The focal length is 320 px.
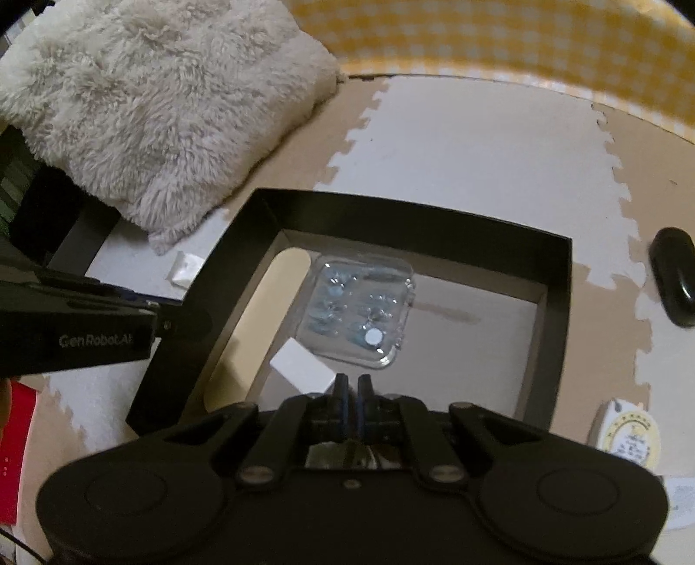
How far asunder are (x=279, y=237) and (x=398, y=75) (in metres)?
0.334

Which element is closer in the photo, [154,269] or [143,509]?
[143,509]

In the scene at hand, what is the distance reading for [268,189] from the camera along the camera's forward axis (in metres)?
0.202

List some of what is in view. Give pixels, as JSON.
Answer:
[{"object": "small white block", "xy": [302, 370]}]

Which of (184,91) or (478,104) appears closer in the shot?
(184,91)

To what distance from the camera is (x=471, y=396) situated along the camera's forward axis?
174mm

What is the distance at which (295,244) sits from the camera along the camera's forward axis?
0.245 m

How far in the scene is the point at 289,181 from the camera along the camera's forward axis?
0.309 metres

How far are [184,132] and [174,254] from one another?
128 mm

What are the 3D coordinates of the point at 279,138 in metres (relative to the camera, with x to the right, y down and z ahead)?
(-0.087, -0.188, 0.335)

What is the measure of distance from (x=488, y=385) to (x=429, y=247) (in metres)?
0.090

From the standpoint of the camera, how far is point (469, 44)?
301 millimetres

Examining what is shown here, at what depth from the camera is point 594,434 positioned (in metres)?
0.136

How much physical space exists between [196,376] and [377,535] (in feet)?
0.620

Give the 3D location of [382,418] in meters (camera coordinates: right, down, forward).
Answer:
(0.008, 0.035, 0.092)

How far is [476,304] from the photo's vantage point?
0.199m

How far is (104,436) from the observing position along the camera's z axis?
222mm

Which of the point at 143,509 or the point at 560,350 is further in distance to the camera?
the point at 560,350
